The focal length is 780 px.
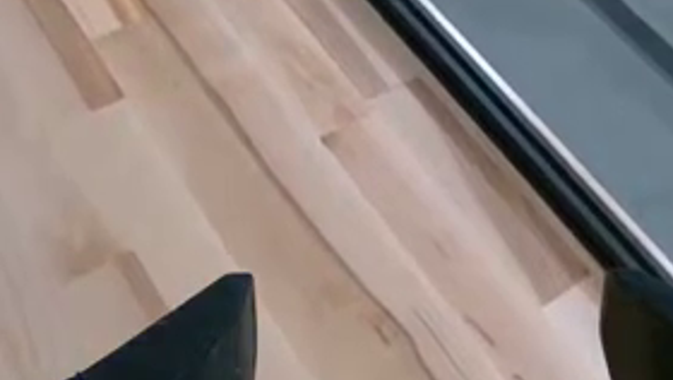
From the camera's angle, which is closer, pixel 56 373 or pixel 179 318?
pixel 179 318

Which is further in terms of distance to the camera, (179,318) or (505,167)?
(505,167)

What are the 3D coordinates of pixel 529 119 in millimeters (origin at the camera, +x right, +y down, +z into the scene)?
(127, -47, 509)

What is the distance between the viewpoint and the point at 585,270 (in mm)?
465

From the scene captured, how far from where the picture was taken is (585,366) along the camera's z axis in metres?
0.433

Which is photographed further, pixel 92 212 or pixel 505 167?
pixel 505 167

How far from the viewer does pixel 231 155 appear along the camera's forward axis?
48.1 centimetres

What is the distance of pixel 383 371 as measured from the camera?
41.9 cm

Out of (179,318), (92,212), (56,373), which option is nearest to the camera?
(179,318)

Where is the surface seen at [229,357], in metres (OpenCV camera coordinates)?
(-0.012, 0.019, 0.090)

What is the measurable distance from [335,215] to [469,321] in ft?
0.327

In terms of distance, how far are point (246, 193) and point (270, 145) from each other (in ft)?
0.124

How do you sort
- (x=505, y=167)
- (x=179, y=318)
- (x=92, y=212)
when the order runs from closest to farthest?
(x=179, y=318) → (x=92, y=212) → (x=505, y=167)

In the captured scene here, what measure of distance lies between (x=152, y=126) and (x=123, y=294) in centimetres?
11.1

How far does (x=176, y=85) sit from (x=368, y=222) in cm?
15.3

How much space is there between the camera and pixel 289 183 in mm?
474

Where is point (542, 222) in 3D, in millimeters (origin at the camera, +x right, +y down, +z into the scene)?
(127, 20, 479)

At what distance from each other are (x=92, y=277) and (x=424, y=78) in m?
0.249

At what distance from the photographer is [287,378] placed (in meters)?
0.411

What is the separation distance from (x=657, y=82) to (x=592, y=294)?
1.536 meters

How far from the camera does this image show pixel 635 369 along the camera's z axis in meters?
0.094

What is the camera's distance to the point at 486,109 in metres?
0.511

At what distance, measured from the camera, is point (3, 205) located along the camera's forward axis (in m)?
0.443
